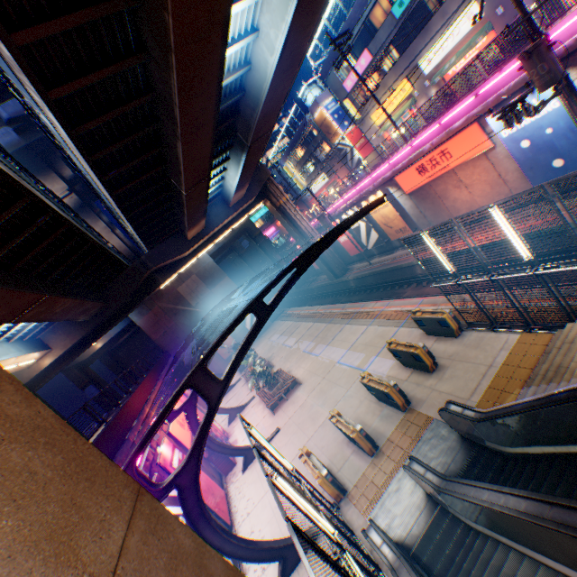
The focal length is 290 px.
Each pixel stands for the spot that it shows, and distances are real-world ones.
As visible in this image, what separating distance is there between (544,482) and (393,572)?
3535mm

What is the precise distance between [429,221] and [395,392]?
15917mm

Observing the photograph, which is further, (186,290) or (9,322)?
(186,290)

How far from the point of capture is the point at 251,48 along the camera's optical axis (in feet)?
43.4

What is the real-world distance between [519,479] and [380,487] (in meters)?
4.12

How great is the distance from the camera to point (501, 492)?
4.61m

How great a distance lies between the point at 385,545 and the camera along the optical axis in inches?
267

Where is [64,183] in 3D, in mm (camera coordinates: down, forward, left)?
(-11912, 32719, 25408)

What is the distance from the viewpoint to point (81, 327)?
24812mm

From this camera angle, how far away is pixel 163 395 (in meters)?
15.8

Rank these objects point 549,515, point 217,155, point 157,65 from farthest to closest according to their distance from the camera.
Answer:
point 217,155
point 157,65
point 549,515

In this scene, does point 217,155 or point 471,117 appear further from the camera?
point 217,155

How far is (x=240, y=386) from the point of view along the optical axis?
28.2 meters

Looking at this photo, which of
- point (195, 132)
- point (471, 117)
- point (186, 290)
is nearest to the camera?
point (195, 132)

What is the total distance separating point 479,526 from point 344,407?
7.96 meters

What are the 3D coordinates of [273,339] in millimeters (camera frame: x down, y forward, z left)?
(5865, 33219, 1713)

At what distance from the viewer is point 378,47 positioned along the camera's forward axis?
2644 cm

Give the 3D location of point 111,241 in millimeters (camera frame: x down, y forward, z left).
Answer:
(-6480, 39500, 24255)

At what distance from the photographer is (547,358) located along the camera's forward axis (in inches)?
323

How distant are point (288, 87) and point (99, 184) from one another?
11.1 meters

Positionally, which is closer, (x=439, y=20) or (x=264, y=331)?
(x=439, y=20)

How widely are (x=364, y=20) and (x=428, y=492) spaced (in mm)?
34702

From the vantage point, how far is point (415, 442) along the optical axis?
9.72 m
